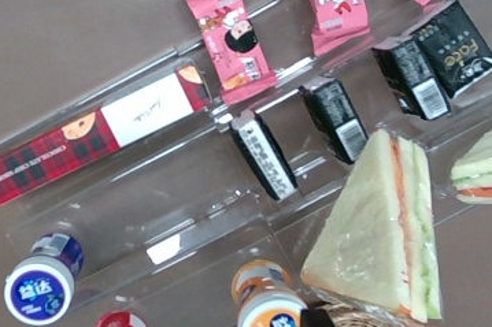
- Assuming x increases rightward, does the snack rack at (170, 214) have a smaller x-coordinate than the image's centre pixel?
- yes
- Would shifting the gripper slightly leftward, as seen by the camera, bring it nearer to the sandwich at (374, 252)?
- no
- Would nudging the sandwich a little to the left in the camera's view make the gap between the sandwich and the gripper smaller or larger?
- smaller
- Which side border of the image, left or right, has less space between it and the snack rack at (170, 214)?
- left
